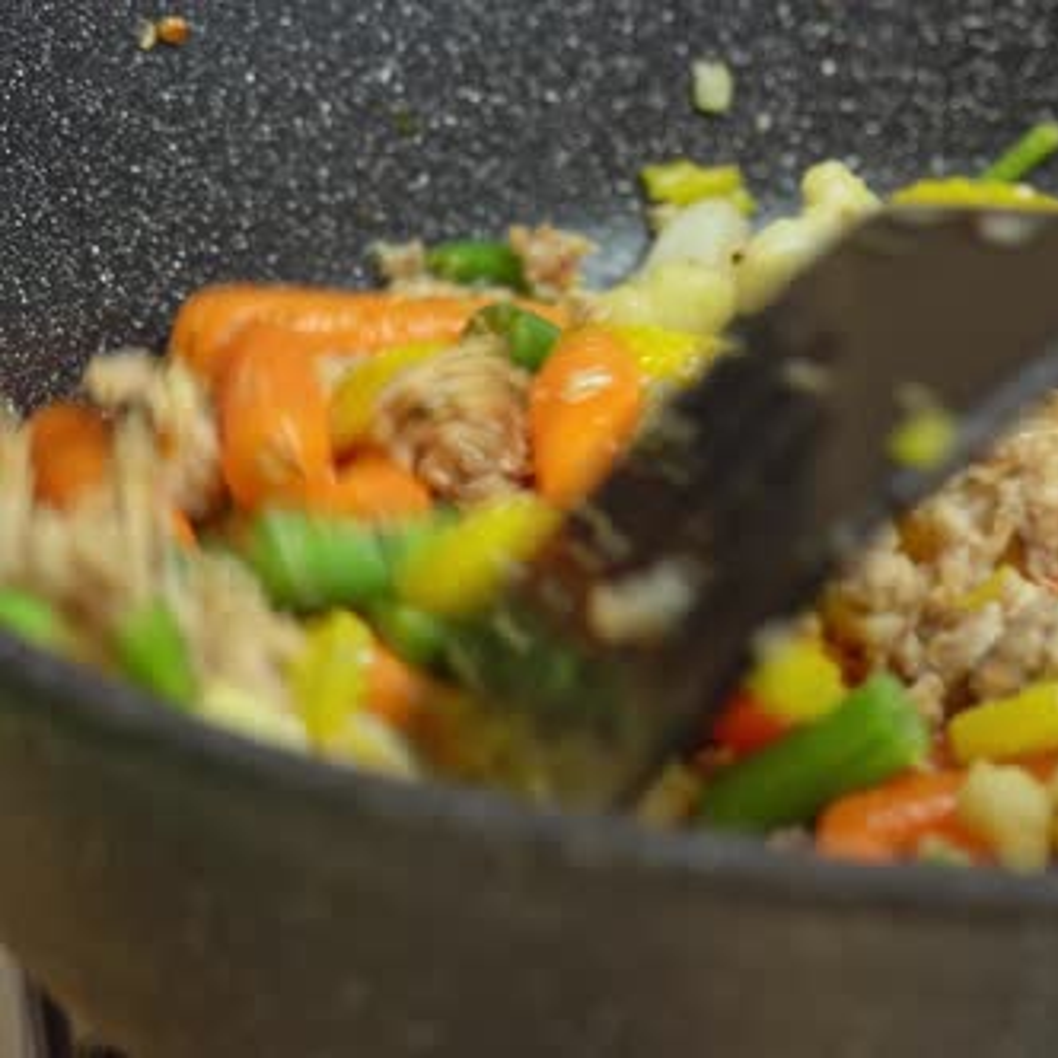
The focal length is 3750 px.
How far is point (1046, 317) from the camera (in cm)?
37.2
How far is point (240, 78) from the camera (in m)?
0.51
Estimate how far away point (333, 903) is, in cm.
34.3
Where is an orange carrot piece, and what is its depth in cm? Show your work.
Location: (317, 320)
Edge pixels: (170, 329), (556, 310)
Size in the image = √((556 - 170)² + (329 - 310)²) = 386 px
Real size ≈ 5.1 cm
Distance from the camera = focal length · real size / size in the image = 3750 · 5.1 / 386 = 49.5 cm
